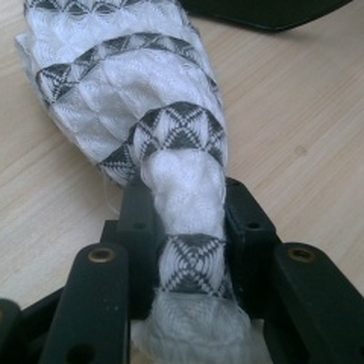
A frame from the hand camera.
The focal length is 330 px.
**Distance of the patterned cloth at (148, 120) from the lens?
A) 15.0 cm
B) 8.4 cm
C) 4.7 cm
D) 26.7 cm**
B

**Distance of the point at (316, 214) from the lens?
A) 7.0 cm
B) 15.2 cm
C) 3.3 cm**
B

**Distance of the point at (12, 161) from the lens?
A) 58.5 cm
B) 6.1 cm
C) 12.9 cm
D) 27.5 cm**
C

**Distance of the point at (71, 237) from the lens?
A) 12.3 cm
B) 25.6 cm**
A

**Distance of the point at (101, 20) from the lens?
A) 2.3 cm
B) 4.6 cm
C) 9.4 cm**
C

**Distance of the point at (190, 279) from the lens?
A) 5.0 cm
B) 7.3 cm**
B

